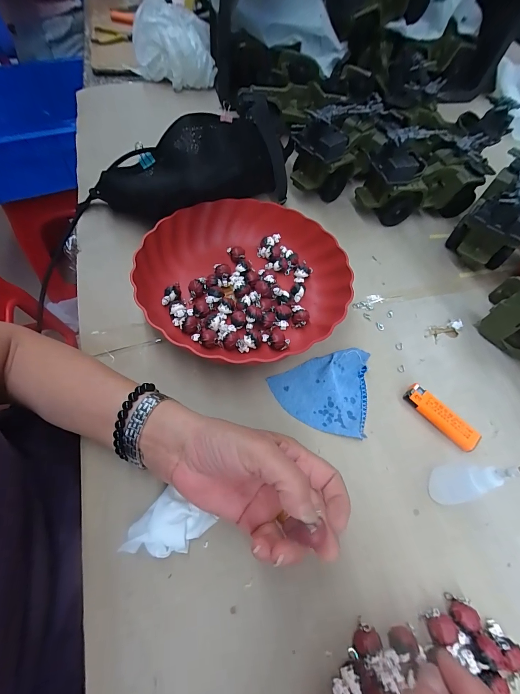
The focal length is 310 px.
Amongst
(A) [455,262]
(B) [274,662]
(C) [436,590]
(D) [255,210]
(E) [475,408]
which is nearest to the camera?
(B) [274,662]

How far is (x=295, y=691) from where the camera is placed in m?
0.226

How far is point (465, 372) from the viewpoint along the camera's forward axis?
1.250 ft

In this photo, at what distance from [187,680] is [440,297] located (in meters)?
0.478

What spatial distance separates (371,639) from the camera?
24.2 centimetres

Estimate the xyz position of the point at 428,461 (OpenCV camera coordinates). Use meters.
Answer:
(0.168, 0.115, 0.317)

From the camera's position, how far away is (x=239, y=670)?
0.754ft

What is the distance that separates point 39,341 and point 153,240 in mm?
167

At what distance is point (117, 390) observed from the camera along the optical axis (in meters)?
0.268

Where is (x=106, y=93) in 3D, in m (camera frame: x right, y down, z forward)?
(-0.317, -0.520, 0.630)

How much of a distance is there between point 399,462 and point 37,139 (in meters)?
0.931

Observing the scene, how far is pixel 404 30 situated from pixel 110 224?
2.205 feet

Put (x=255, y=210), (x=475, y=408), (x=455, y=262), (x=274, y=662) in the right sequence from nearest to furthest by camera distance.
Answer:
(x=274, y=662)
(x=475, y=408)
(x=255, y=210)
(x=455, y=262)

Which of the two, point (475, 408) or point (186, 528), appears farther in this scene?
point (475, 408)

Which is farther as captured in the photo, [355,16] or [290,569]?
[355,16]

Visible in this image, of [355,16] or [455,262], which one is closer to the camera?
[455,262]

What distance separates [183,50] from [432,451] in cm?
74.4

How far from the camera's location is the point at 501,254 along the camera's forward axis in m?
0.449

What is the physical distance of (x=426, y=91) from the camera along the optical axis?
0.536 m

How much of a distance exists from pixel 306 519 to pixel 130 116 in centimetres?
83.2

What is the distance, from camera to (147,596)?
0.803 ft

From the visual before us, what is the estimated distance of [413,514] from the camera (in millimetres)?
293

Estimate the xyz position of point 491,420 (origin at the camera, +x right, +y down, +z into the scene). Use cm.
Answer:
(25.3, 8.1, 35.2)
